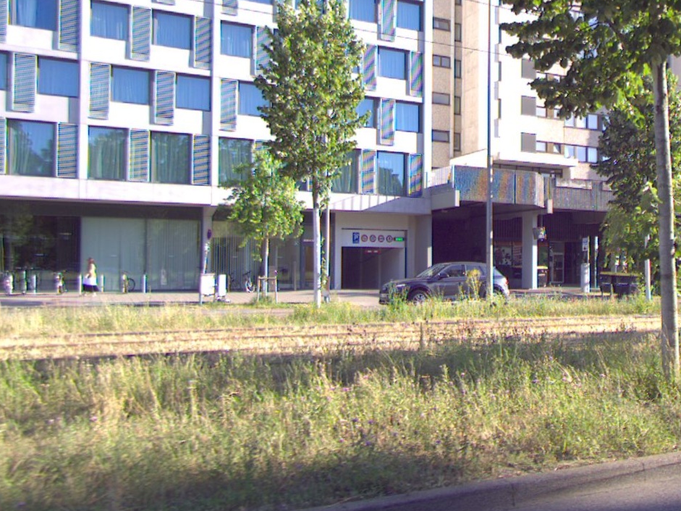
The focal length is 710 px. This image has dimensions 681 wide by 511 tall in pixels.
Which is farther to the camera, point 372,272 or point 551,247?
point 551,247

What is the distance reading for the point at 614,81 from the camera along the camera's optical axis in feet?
21.8

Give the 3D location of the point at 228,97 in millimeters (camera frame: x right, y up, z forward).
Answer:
(-5413, 7603, 37040)

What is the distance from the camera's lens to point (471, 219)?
50097 millimetres

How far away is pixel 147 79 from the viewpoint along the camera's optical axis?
36109 millimetres

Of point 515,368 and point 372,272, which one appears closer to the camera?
point 515,368

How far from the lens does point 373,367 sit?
781cm

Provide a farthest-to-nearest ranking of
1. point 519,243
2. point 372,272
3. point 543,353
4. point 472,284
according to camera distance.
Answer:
point 372,272
point 519,243
point 472,284
point 543,353

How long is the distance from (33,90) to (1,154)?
3086 mm

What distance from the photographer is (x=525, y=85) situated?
7446 millimetres

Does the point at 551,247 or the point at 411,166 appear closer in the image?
the point at 411,166

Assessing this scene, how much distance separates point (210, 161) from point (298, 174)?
68.9 ft

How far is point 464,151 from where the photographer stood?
5107cm

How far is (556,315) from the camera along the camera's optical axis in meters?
16.2

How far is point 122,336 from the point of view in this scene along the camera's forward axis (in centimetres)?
1210

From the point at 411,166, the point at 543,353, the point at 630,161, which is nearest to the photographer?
the point at 543,353

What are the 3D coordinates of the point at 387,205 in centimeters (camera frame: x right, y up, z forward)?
(267, 263, 3961)

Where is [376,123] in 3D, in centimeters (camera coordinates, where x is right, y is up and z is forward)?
(208, 704, 3961)

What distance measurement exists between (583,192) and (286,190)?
2070 cm

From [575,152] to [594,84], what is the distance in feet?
188

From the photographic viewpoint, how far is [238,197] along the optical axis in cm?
2990

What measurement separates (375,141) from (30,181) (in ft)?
54.2

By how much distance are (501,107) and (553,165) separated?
19.0ft
